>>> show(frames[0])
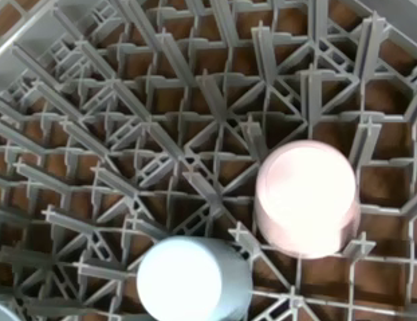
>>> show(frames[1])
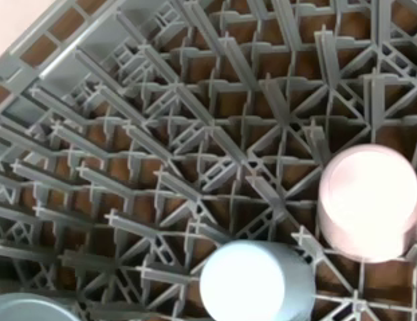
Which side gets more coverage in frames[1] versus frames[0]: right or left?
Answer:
left
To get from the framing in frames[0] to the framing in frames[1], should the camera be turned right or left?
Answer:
left
